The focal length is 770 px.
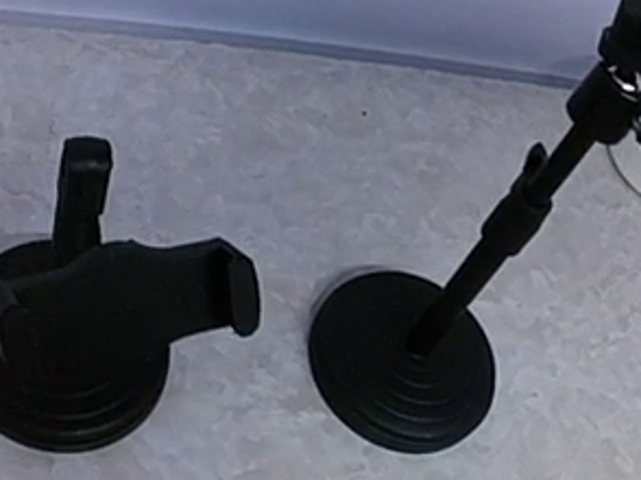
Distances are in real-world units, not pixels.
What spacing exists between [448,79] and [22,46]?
1.099 feet

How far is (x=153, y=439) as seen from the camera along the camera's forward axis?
1.207 feet

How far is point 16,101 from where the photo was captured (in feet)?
1.489

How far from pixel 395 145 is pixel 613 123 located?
0.273 m

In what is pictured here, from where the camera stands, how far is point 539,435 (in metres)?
0.442

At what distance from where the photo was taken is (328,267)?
1.530 feet

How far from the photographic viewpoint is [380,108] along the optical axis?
0.568 meters

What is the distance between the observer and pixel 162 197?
1.488 feet

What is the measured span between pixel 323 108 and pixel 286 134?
0.145 feet

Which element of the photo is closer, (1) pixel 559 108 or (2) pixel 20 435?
(2) pixel 20 435

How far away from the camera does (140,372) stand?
0.373 m

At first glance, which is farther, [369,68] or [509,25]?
[509,25]

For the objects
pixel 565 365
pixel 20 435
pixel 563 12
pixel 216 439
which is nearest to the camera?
pixel 20 435

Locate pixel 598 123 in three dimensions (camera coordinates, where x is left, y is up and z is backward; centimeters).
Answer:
(-10.9, 4.5, -28.7)

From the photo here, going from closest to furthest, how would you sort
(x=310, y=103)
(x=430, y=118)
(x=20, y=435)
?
(x=20, y=435), (x=310, y=103), (x=430, y=118)

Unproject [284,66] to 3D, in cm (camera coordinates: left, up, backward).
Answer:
(2.8, 12.6, -55.7)

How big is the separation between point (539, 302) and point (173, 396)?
257 mm

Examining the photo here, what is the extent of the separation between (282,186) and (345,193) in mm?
43

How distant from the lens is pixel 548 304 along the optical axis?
0.509m

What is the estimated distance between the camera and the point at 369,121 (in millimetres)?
556

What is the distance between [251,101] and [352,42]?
13.6cm

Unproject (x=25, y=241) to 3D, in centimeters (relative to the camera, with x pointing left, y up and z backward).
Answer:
(16.3, -0.3, -40.5)

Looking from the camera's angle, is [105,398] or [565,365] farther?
[565,365]
